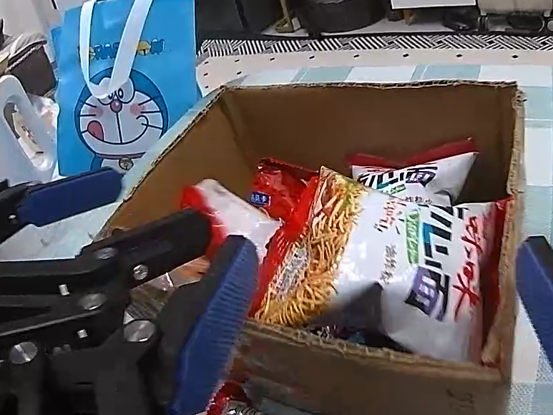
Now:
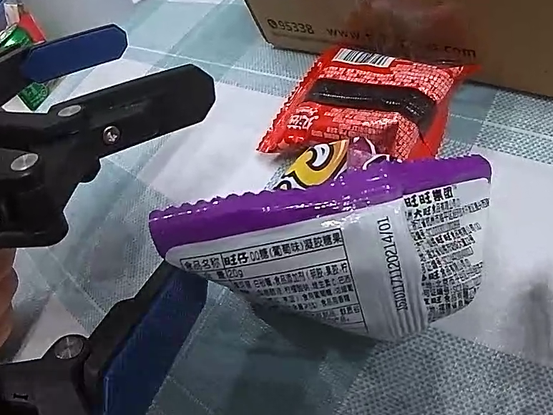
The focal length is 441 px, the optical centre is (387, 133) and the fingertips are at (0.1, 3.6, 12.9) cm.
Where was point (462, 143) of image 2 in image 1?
out of view
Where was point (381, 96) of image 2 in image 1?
out of view
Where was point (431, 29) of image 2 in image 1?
[301, 399]
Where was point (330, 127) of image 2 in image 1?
out of view
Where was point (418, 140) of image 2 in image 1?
out of view
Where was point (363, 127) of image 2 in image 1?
out of view
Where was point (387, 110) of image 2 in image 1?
out of view
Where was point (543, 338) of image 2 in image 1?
out of view
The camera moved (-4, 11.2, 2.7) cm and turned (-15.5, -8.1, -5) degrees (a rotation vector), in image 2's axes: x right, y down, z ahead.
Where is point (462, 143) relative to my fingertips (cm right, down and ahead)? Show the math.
In image 1: out of view, so can't triangulate
Depth ≈ 17.4 cm
Right of the camera = (x - centre x) × depth / focal length = (462 - 387) × 17.4 / 441 = 3.0 cm
Down from the camera = (y - centre y) × depth / focal length = (143 - 133) × 17.4 / 441 = 0.4 cm
Offset = (right, down, depth) - fingertips = (3.0, 0.4, 17.4) - (0.1, 3.6, 12.9) = (2.9, -3.2, 4.5) cm
Is that point where the fingertips would close? no
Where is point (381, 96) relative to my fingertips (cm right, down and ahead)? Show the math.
In image 1: out of view, so can't triangulate
Depth ≈ 16.2 cm
Right of the camera = (x - centre x) × depth / focal length = (381 - 387) × 16.2 / 441 = -0.2 cm
Down from the camera = (y - centre y) × depth / focal length = (96 - 133) × 16.2 / 441 = -1.4 cm
Offset = (right, down, depth) - fingertips = (-0.2, -1.4, 16.2) - (0.1, 3.6, 12.9) = (-0.3, -5.0, 3.3) cm
Is that point where the fingertips would close? no
